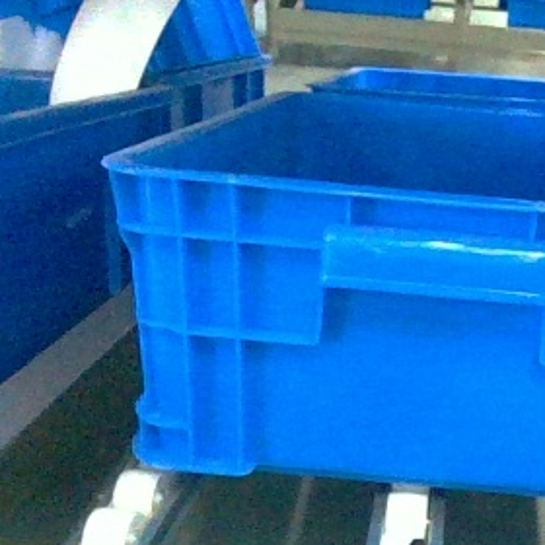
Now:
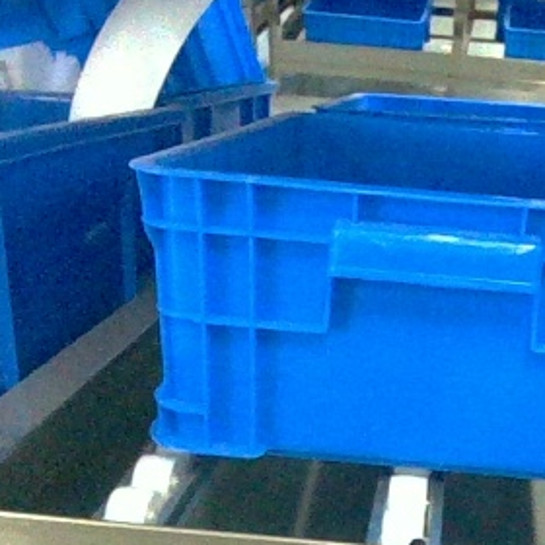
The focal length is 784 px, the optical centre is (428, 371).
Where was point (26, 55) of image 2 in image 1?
[4, 30]
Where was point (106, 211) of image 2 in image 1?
[88, 199]
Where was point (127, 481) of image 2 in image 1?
[107, 500]
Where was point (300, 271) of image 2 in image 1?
[290, 279]
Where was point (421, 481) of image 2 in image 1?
[421, 499]
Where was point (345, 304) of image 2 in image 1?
[338, 315]
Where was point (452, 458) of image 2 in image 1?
[454, 475]
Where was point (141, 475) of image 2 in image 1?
[122, 493]
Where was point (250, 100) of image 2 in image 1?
[243, 75]
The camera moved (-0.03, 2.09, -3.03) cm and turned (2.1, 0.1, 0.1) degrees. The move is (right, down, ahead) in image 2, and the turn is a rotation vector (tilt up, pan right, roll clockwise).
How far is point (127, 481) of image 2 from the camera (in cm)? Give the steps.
Same point in image 1: (107, 500)
Lens distortion: small
Corrected for the turn = (107, 500) rotated by (-2.1, -0.1, -0.1) degrees = (103, 530)
Parallax in y = 530 - 481 = 49 px
Pixels from centre = 530 - 371 = 159 px
Depth = (focal length * move down - pixels from centre * move ahead) / parallax = (784 * 2.09 - 159 * (-3.03)) / 49 = (1638.56 - (-481.77)) / 49 = 2120.33 / 49 = 43.3 cm
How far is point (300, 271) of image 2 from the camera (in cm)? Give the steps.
Same point in image 1: (290, 279)
Lens distortion: small
Corrected for the turn = (290, 279) rotated by (-2.1, -0.1, -0.1) degrees = (289, 308)
Parallax in y = 308 - 271 = 37 px
Pixels from centre = 308 - 371 = -63 px
Depth = (focal length * move down - pixels from centre * move ahead) / parallax = (784 * 2.09 - (-63) * (-3.03)) / 37 = (1638.56 - 190.89) / 37 = 1447.67 / 37 = 39.1 cm
